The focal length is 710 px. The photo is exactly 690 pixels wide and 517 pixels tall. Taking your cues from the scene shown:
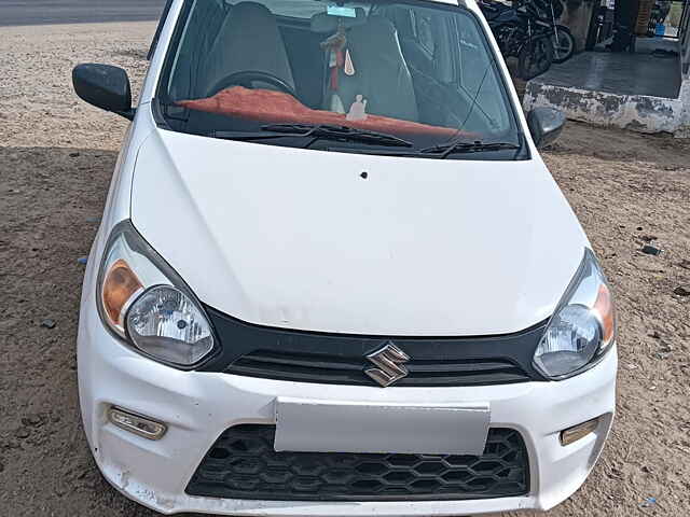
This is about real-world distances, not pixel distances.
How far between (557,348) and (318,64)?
1.62 meters

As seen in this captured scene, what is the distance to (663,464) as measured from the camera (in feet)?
9.01

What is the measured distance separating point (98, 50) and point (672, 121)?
300 inches

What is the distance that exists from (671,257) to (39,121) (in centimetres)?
533

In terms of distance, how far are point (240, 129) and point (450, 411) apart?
4.38ft

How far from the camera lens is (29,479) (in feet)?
7.73

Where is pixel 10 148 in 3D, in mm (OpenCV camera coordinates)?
(-2637, -870, 5566)

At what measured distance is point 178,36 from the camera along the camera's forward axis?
2.95m

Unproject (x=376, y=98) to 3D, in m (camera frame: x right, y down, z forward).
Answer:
(0.13, -0.66, 2.93)

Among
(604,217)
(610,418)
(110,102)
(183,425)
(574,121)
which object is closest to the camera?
(183,425)

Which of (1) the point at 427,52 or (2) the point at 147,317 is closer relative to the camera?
(2) the point at 147,317

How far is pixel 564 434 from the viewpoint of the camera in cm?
200

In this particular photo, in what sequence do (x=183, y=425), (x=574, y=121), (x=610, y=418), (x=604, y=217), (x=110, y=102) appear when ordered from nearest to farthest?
(x=183, y=425), (x=610, y=418), (x=110, y=102), (x=604, y=217), (x=574, y=121)

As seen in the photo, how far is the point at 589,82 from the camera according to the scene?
889cm

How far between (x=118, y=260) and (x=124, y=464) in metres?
0.56

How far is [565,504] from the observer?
2.49 m

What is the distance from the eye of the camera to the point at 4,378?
2.84 meters

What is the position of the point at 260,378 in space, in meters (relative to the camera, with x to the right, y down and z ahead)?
(-0.22, 0.31, 1.80)

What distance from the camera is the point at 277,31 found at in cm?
308

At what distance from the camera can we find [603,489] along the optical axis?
258 cm

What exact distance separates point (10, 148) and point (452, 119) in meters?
4.09

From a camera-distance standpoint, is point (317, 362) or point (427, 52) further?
point (427, 52)

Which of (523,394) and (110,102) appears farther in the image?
(110,102)
